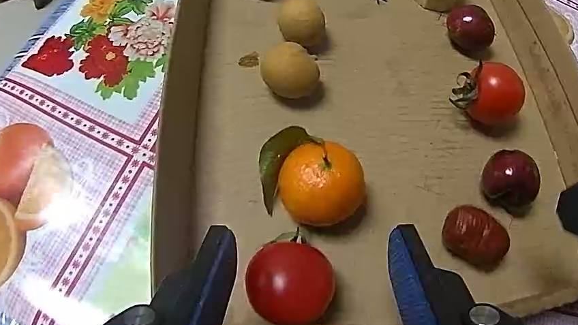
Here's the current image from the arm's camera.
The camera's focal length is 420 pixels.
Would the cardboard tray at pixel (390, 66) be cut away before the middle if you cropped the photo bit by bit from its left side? No
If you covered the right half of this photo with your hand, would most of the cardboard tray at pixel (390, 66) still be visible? No
